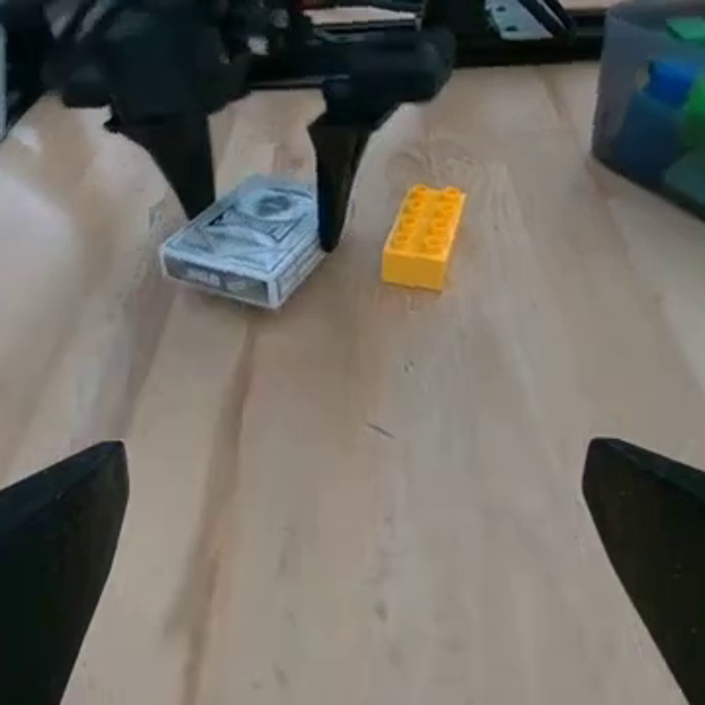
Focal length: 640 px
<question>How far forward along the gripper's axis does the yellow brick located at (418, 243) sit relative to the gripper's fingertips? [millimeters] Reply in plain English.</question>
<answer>In the pointing direction, the distance still to close between the jaws and the yellow brick located at (418, 243) is 218 millimeters.</answer>
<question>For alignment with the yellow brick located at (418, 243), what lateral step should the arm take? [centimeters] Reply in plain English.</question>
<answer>Measured left/right from the fingertips, the yellow brick located at (418, 243) sits 5.0 centimeters right.</answer>
